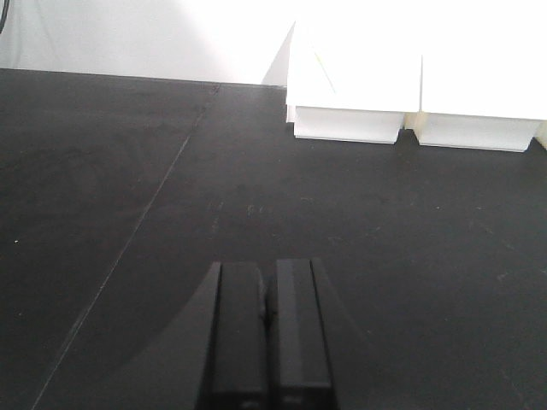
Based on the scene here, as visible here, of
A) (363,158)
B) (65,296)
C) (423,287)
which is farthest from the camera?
(363,158)

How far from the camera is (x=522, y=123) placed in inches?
19.41

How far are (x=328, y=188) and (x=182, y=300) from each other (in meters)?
0.202

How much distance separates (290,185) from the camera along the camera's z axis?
446mm

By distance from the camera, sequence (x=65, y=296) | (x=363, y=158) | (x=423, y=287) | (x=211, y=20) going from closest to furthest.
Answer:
(x=65, y=296)
(x=423, y=287)
(x=363, y=158)
(x=211, y=20)

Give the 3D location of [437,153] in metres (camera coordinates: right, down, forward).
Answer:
(0.209, -0.039, 0.517)

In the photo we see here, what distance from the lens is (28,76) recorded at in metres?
0.703

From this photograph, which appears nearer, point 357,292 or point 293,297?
point 293,297

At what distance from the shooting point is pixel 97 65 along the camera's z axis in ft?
2.435

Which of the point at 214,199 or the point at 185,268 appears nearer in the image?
the point at 185,268

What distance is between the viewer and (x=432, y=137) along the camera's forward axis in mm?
523

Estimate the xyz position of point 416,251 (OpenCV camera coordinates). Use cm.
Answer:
(13.0, 5.7, 36.3)

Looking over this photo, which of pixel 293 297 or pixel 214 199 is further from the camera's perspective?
pixel 214 199

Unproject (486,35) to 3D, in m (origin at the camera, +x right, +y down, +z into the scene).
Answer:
(0.333, -0.225, 0.641)

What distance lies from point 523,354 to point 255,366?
0.914 feet

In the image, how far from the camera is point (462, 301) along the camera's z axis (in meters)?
0.318

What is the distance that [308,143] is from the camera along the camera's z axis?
1.741 ft

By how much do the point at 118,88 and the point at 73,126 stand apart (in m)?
0.150

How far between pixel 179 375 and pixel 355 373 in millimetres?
29

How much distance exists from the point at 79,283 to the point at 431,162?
39.2 cm

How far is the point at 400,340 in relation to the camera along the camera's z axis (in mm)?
285

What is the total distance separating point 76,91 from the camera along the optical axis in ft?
2.155

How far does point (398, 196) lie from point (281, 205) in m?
0.124
